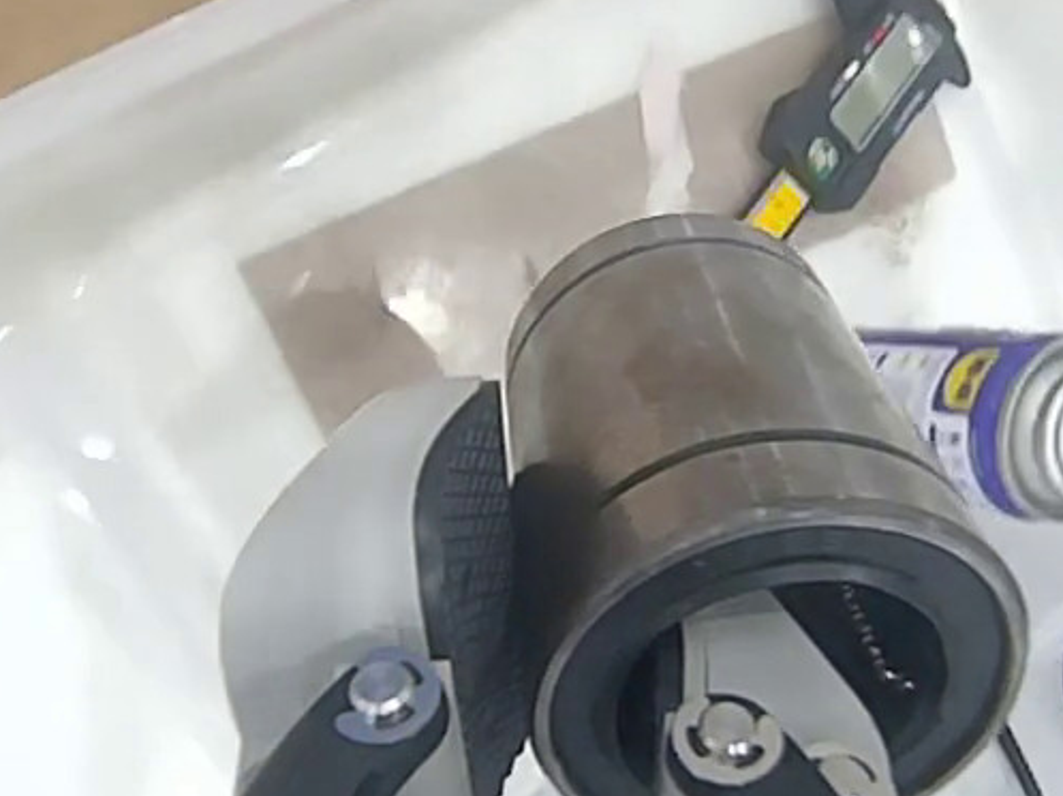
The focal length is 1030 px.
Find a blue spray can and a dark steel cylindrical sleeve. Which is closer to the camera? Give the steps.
Blue spray can: pixel (982, 414), depth: about 22.7 cm
Dark steel cylindrical sleeve: pixel (706, 405), depth: about 11.8 cm
Compare the depths: 11.8 < 22.7
Closer: dark steel cylindrical sleeve
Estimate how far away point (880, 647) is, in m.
0.13
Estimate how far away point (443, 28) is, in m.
0.24
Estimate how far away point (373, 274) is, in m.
0.26
